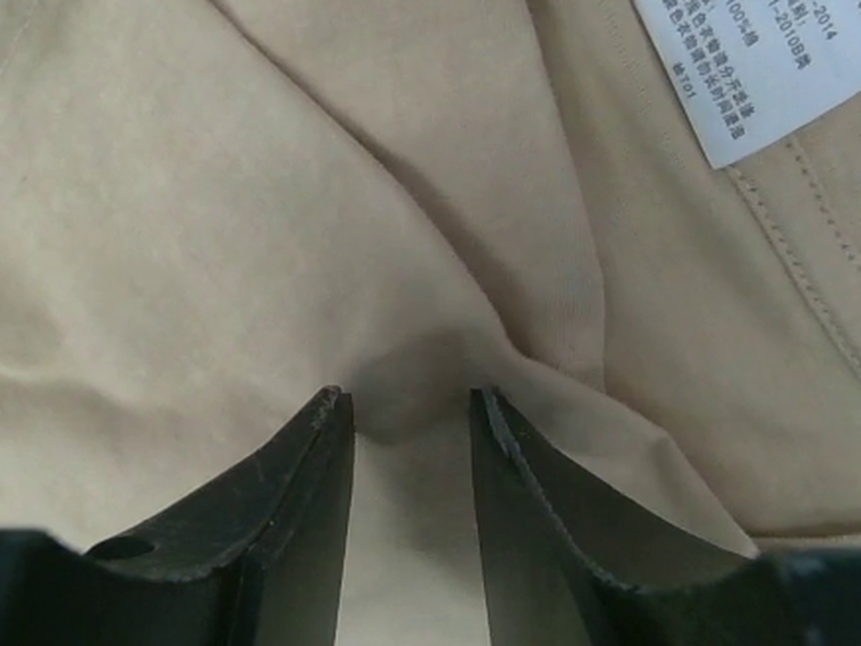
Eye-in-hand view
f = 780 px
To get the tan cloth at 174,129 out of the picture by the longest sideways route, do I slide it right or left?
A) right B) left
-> A
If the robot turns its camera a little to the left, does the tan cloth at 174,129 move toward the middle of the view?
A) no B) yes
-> B
